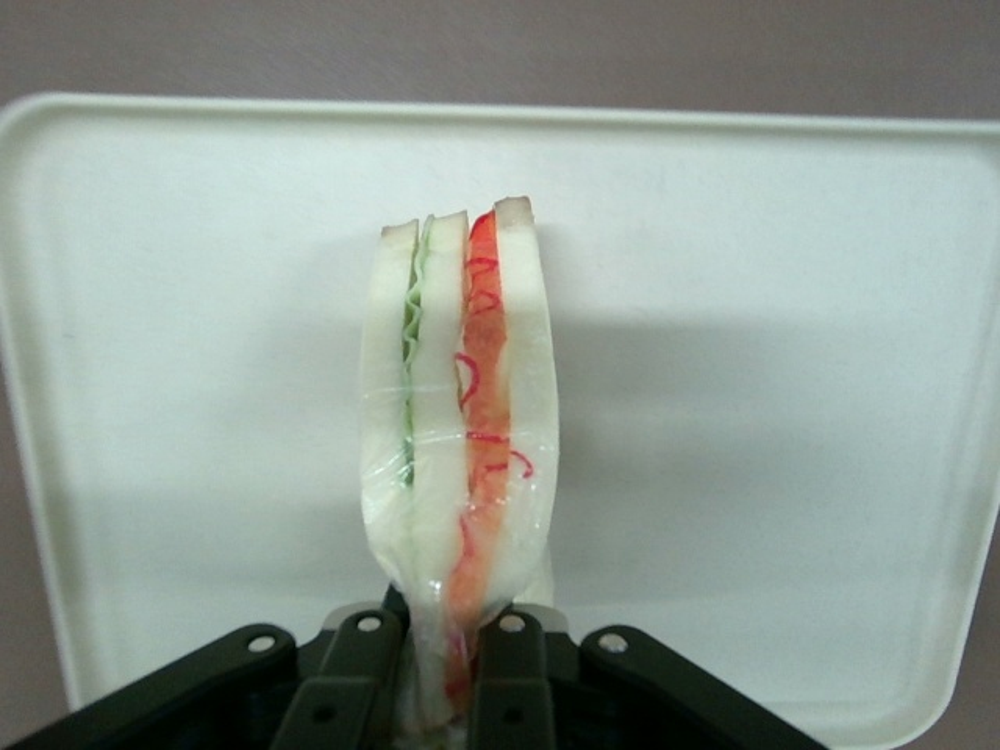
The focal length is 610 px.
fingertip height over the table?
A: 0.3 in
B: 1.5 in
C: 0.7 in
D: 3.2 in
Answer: D
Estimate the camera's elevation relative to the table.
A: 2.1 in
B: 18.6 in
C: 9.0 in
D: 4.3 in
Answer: C
